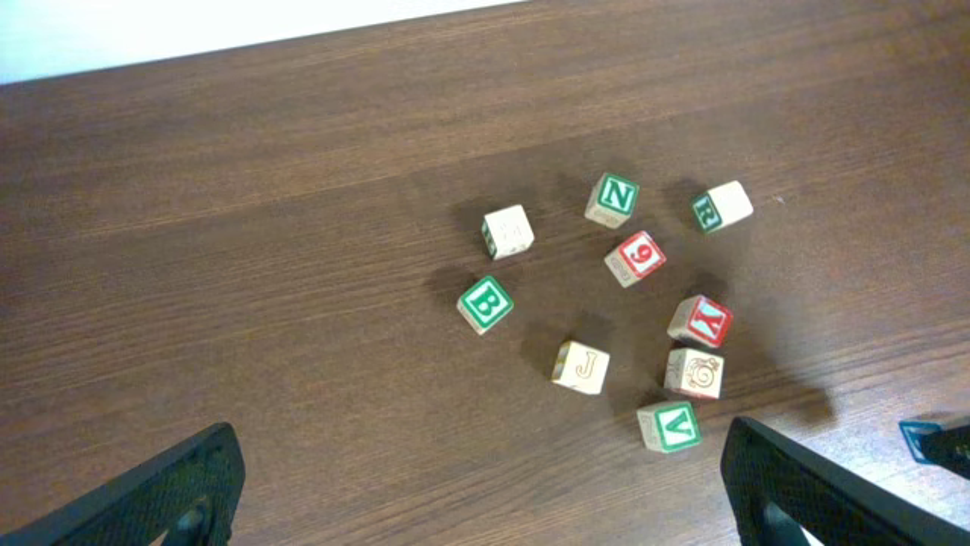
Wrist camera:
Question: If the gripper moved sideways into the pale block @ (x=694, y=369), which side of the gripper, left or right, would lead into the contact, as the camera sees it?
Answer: Right.

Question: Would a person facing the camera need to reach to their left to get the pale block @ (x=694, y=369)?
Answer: Yes.

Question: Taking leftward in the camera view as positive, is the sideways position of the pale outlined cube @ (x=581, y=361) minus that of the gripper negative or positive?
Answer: Negative.

